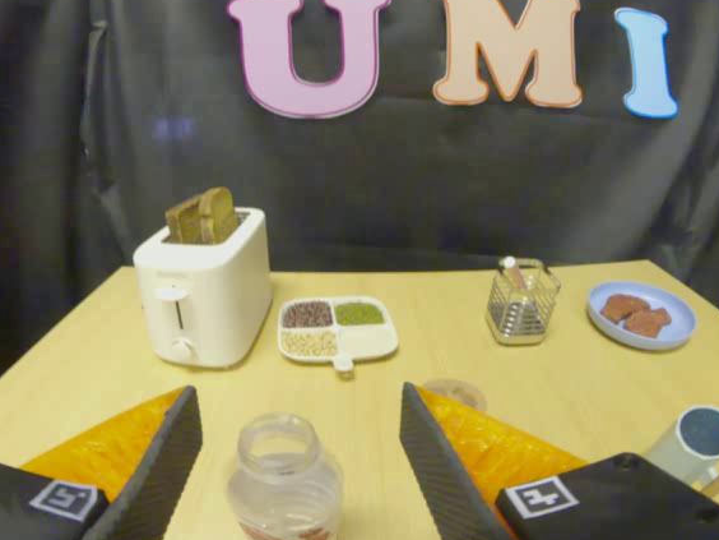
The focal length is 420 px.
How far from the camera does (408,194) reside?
812 millimetres

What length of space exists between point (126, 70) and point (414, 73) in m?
0.564

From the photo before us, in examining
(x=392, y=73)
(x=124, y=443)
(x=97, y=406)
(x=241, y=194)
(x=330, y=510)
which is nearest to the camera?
(x=124, y=443)

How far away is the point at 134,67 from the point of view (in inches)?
24.92

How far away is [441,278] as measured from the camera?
749 mm

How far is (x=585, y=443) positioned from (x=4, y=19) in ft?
3.431

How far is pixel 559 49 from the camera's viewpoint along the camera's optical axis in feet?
2.250

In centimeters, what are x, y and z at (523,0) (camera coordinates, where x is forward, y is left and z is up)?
(63.5, -36.0, 61.2)

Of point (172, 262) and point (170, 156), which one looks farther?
point (170, 156)

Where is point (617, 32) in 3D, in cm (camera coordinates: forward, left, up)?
(67.0, -62.4, 59.4)

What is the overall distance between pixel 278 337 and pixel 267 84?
1.722 ft

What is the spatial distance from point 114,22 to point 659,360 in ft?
3.894

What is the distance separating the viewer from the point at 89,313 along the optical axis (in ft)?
1.794

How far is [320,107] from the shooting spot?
0.723m

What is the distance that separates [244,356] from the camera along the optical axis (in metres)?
0.496

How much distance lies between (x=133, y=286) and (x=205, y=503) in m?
0.475

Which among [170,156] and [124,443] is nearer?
[124,443]

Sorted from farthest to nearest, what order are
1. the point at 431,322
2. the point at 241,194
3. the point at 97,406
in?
the point at 241,194 → the point at 431,322 → the point at 97,406

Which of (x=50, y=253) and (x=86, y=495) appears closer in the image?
(x=86, y=495)

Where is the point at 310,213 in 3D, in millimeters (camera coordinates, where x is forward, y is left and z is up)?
(817, 96, 127)

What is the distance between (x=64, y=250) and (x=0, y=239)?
0.531 ft

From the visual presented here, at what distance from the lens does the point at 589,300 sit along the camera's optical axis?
61.9 cm

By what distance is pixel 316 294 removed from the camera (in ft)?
2.192
